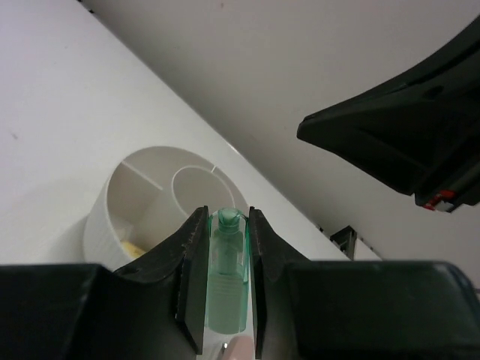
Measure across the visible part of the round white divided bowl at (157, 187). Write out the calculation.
Real size ≈ 13.8 cm
Edge pixels: (86, 227), (220, 170)
Apparent size = √((220 − 86)² + (227 − 170)²) = 146 px
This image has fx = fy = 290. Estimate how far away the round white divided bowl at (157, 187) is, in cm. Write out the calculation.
Depth = focal length × real size / apparent size = 290 × 13.8 / 146 = 27.4 cm
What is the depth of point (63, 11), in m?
0.467
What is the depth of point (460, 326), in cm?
2.9
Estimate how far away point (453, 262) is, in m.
0.566
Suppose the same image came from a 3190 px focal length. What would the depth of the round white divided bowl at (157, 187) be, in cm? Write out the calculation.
Depth = focal length × real size / apparent size = 3190 × 13.8 / 146 = 301.5 cm
